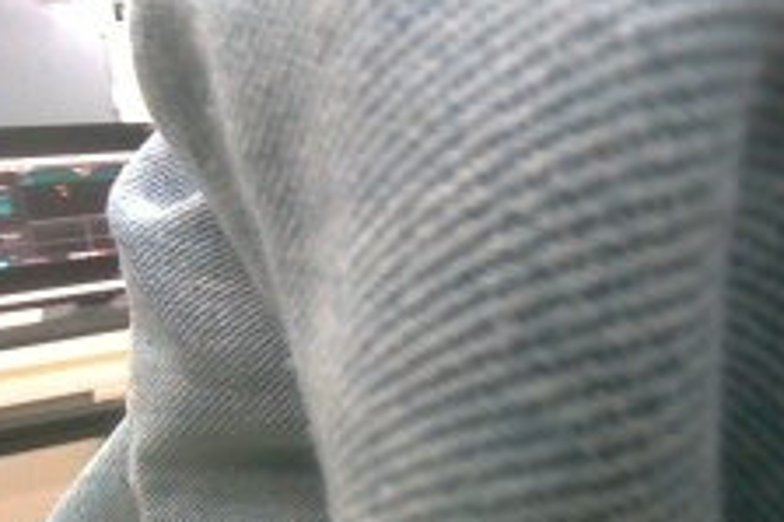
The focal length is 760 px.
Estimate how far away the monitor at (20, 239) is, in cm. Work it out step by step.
True span ≈ 34.3 cm
Opposite edges: (17, 127), (23, 305)
Span in the image = √((23 − 17)² + (305 − 127)²) = 178 px
Depth = focal length × true span / span in the image = 760 × 34.3 / 178 = 146.4 cm
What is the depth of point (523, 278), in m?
0.050
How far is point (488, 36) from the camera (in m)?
0.050
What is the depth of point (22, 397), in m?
1.074
